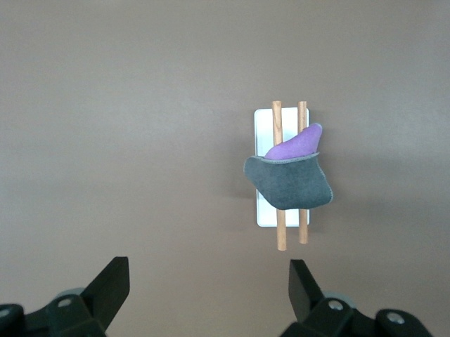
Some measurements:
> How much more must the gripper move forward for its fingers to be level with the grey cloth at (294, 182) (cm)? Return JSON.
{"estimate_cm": 26.5}
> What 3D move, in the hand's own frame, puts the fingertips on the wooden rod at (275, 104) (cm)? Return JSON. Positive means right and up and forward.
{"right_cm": 8.5, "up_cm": 14.2, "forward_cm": 26.9}
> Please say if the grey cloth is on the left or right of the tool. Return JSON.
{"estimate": "right"}
